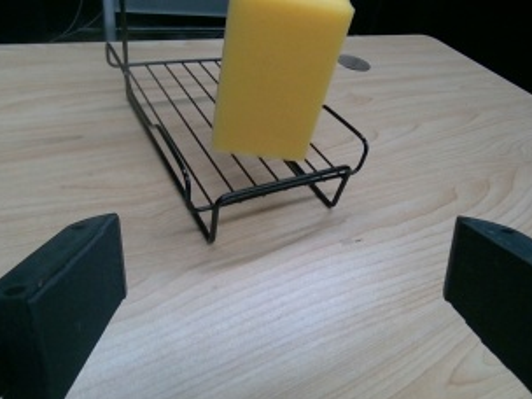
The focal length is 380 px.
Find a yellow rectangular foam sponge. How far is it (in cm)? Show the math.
Location: (286, 34)
Opposite edges: (222, 67), (330, 82)
Size in the image = √((330 - 222)² + (82 - 67)²) = 109 px
True size ≈ 6.8 cm
Depth = focal length × true size / size in the image = 380 × 6.8 / 109 = 23.7 cm
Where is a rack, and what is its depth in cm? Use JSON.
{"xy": [219, 179], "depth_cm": 30.8}
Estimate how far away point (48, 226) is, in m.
0.245
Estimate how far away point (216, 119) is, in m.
0.255
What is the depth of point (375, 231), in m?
0.296
